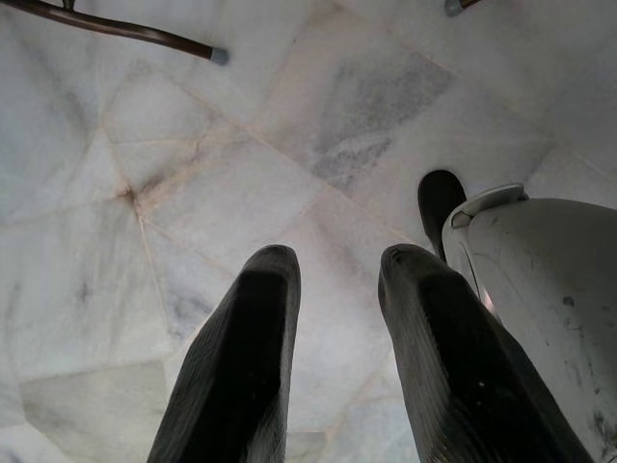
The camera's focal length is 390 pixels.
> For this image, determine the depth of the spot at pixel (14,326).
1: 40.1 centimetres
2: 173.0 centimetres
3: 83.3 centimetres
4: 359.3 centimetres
3: 83.3 centimetres
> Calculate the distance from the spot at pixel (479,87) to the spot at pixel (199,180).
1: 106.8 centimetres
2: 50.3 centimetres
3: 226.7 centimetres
2: 50.3 centimetres
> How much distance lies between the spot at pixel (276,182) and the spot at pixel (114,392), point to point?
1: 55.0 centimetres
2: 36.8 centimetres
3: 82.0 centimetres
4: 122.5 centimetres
1: 55.0 centimetres
